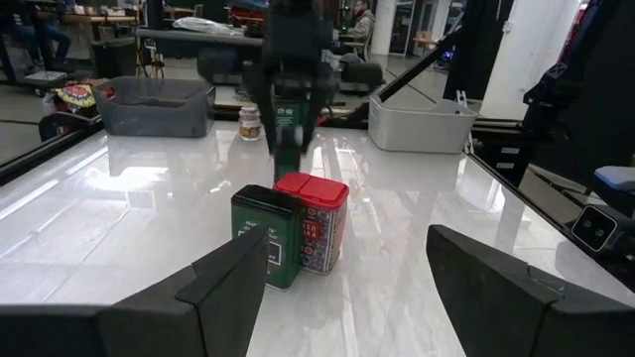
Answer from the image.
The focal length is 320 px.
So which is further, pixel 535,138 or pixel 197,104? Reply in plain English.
I'd go with pixel 535,138.

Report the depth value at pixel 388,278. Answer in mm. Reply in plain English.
Around 322 millimetres.

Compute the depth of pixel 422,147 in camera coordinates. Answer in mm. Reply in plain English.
Roughly 643 millimetres.

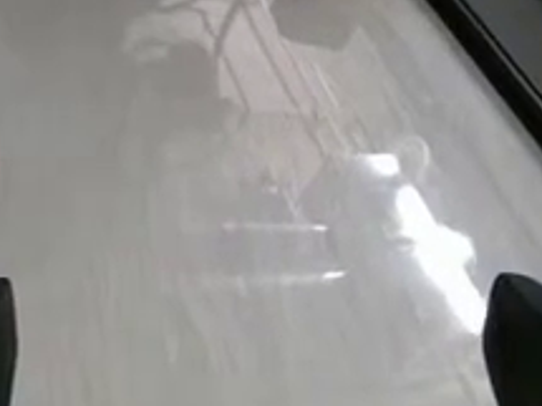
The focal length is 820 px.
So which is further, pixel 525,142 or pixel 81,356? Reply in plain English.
I'd go with pixel 525,142.

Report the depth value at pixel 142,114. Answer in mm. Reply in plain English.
Around 414 millimetres.

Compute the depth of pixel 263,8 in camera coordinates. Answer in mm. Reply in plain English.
Roughly 540 millimetres.

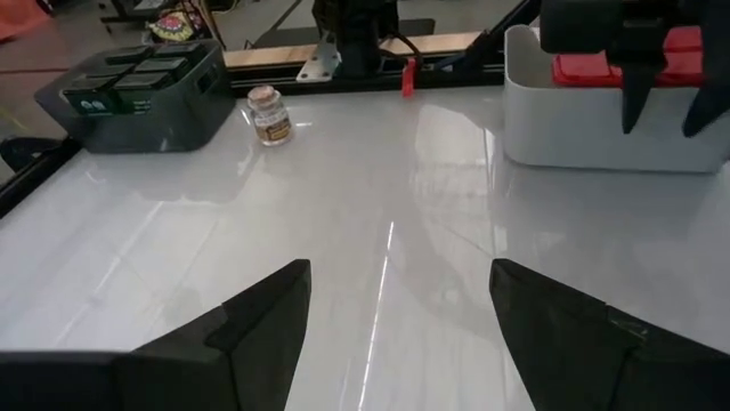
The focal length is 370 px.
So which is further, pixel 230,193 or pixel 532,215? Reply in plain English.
I'd go with pixel 230,193.

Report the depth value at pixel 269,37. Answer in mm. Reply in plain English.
Around 3088 millimetres.

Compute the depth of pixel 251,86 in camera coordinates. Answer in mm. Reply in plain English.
Roughly 519 millimetres.

